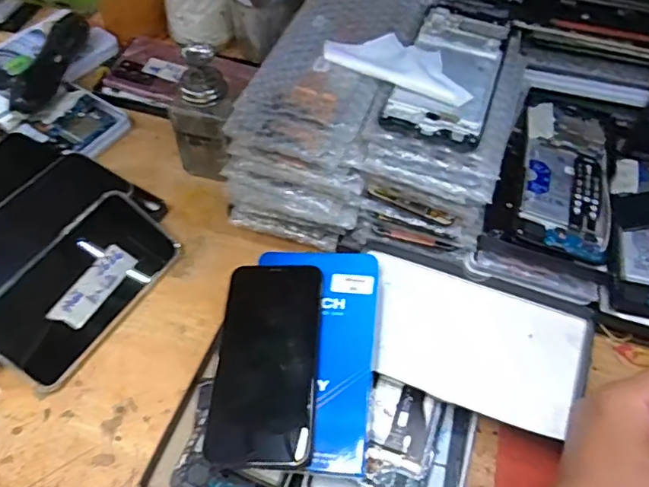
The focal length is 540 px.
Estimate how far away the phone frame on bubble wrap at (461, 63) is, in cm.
41.8
